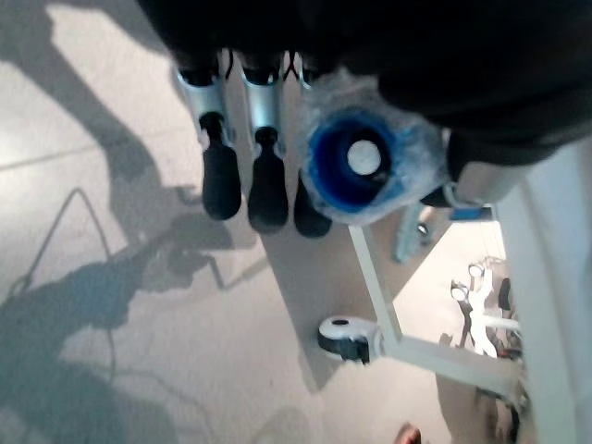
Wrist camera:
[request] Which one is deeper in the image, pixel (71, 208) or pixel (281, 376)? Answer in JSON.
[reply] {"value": "pixel (281, 376)"}
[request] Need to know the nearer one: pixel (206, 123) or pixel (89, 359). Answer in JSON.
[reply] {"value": "pixel (206, 123)"}
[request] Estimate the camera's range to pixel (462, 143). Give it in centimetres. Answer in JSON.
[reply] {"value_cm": 8.6}
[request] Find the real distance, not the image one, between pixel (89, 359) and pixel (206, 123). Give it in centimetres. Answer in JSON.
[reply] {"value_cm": 45.9}
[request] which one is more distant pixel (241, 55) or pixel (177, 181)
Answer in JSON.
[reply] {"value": "pixel (177, 181)"}
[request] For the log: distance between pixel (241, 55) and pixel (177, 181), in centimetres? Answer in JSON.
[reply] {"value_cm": 44.9}
